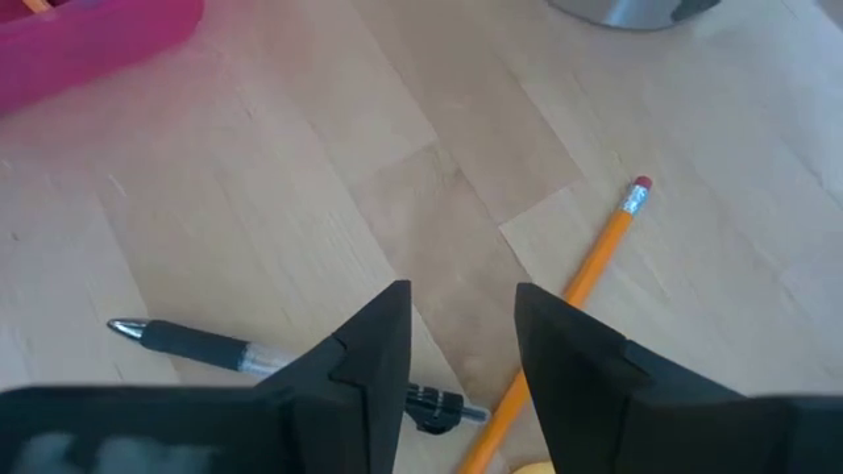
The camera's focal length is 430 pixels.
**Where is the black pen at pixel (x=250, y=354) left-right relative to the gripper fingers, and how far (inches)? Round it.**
Left: 3 inches.

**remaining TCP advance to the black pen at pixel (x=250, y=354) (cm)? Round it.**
Approx. 4 centimeters.

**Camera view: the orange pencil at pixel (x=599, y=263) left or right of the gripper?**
Right.

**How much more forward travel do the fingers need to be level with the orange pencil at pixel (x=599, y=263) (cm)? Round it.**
Approx. 6 centimeters.

